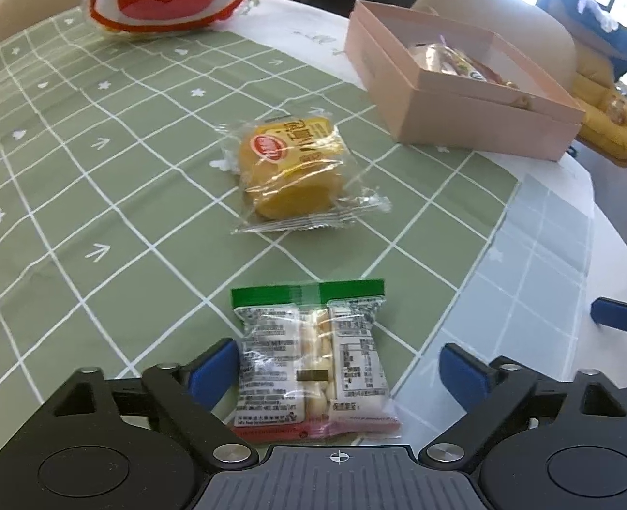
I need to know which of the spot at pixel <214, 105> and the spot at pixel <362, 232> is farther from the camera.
The spot at pixel <214, 105>.

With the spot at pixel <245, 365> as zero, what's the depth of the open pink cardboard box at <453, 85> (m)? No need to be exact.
Approx. 0.10 meters.

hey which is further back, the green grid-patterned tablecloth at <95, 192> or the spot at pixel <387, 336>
The green grid-patterned tablecloth at <95, 192>.

